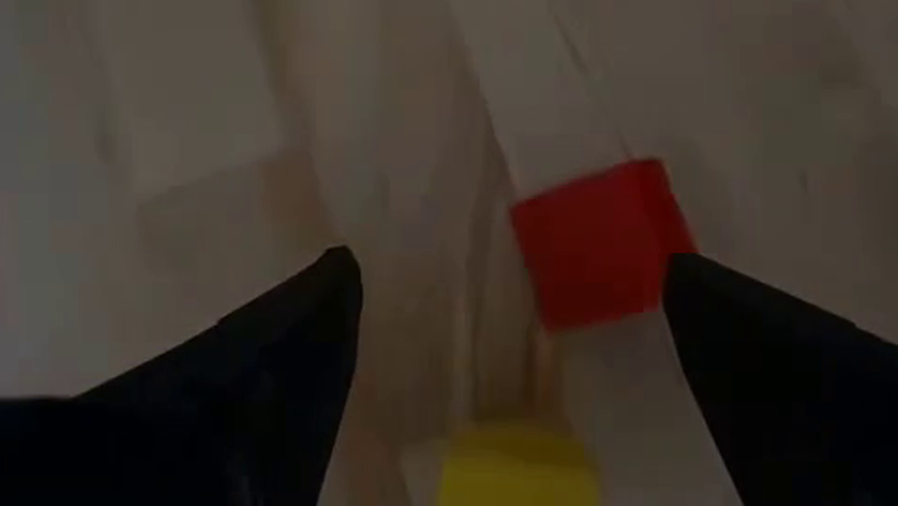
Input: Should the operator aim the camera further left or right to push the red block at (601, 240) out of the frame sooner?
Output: Left.
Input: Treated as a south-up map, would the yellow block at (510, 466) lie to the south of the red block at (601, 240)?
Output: No.
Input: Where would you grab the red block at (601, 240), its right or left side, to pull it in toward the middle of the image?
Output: Left.
